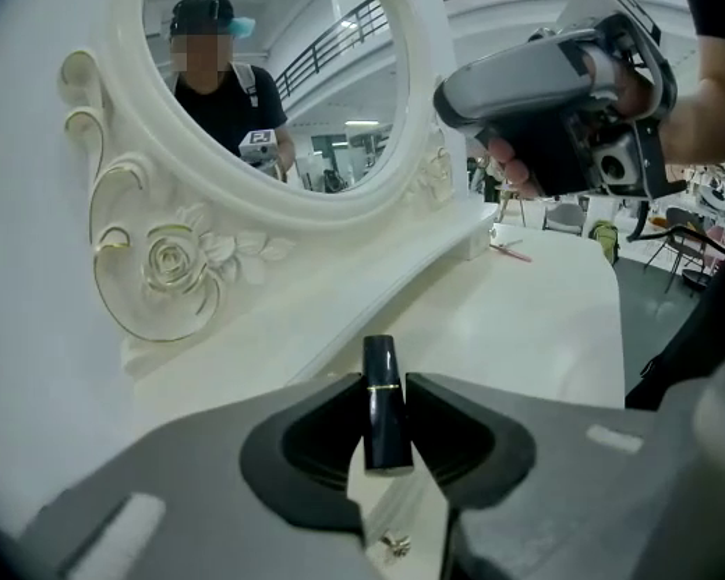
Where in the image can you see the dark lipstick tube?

(382, 403)

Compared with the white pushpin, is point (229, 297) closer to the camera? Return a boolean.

white pushpin not visible

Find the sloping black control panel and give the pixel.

not found

